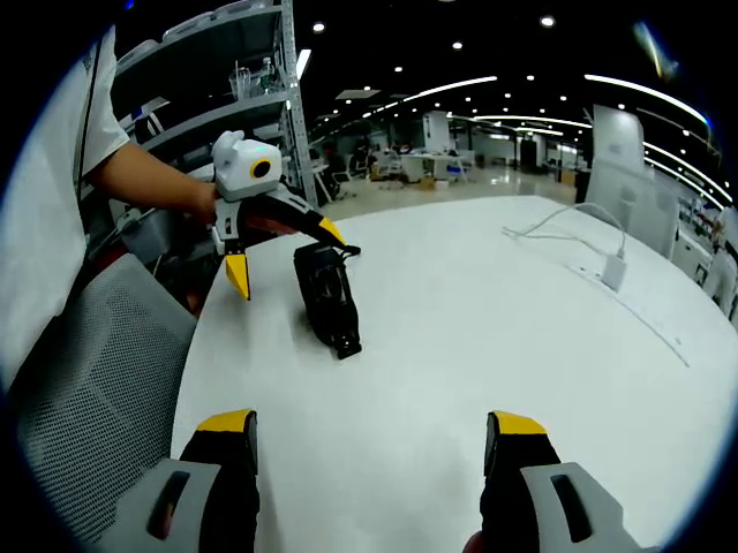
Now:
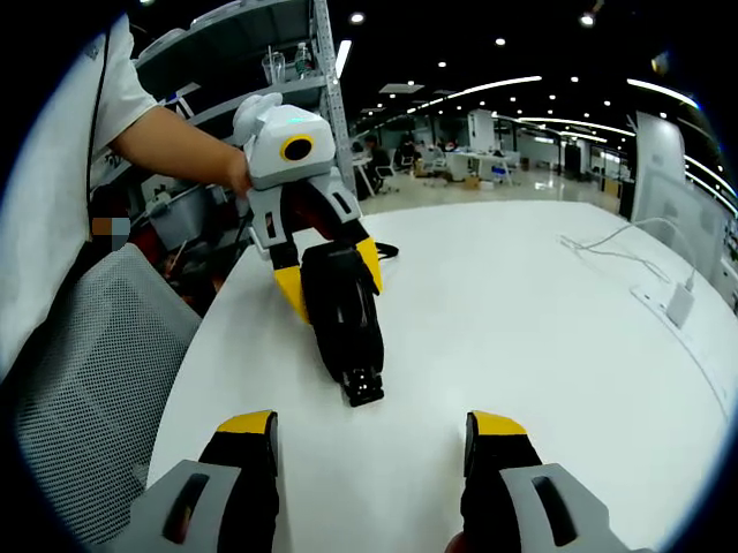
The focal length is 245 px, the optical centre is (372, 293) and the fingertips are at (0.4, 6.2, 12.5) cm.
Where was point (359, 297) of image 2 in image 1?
[338, 281]
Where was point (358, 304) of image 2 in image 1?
[339, 284]
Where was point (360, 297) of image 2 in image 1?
[338, 281]
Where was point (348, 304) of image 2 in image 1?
[333, 282]
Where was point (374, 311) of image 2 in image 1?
[349, 291]
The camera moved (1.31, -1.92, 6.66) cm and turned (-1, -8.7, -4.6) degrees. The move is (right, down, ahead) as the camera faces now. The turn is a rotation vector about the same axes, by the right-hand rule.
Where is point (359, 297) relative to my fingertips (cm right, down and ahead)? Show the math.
Match in image 1: (338, 281)
Lens distortion: small
Corrected for the turn = (338, 281) rotated by (1, 8.7, 4.6) degrees = (377, 276)
Parallax in y = 276 - 297 = -21 px
Pixels from centre = 276 - 293 = -17 px
Depth = (focal length * move down - pixels from centre * move ahead) / parallax = (245 * (-1.92) - (-17) * 6.66) / (-21) = (-470.4 - (-113.22)) / (-21) = -357.18 / (-21) = 17.0 cm
Right of the camera = (x - centre x) * depth / focal length = (359 - 372) * 17.0 / 245 = -0.9 cm
Down from the camera = (y - centre y) * depth / focal length = (297 - 293) * 17.0 / 245 = 0.3 cm
Offset = (right, down, depth) - fingertips = (-0.9, 0.3, 17.0) - (0.4, 6.2, 12.5) = (-1.3, -5.9, 4.5) cm
Between the fingers? no
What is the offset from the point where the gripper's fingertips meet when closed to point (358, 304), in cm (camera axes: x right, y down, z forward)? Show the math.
Match in image 1: (339, 284)
Lens distortion: small
Corrected for the turn = (339, 284) rotated by (1, 8.7, 4.6) degrees = (377, 279)
Parallax in y = 279 - 304 = -25 px
Pixels from centre = 279 - 293 = -14 px
Depth = (focal length * move down - pixels from centre * move ahead) / parallax = (245 * (-1.92) - (-14) * 6.66) / (-25) = (-470.4 - (-93.24)) / (-25) = -377.16 / (-25) = 15.1 cm
Right of the camera = (x - centre x) * depth / focal length = (358 - 372) * 15.1 / 245 = -0.9 cm
Down from the camera = (y - centre y) * depth / focal length = (304 - 293) * 15.1 / 245 = 0.7 cm
Offset = (right, down, depth) - fingertips = (-0.9, 0.7, 15.1) - (0.4, 6.2, 12.5) = (-1.3, -5.5, 2.6) cm
Between the fingers? no
